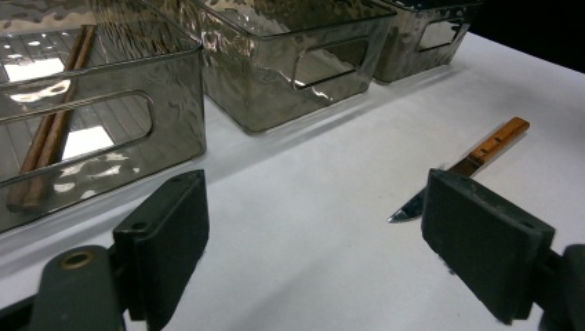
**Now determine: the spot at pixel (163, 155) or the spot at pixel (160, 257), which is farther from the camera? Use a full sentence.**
In terms of distance to the camera, between the spot at pixel (163, 155) and the spot at pixel (160, 257) the larger belongs to the spot at pixel (163, 155).

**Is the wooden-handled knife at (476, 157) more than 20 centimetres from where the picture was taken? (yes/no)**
Yes.

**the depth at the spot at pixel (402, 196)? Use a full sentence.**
The image puts the spot at pixel (402, 196) at a depth of 20.7 centimetres.

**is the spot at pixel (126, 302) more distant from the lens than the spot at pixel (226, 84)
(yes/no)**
No.

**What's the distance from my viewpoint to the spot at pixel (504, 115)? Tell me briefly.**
The spot at pixel (504, 115) sits 31.3 centimetres from the camera.

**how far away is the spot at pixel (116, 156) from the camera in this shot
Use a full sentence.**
The image puts the spot at pixel (116, 156) at a depth of 16.3 centimetres.

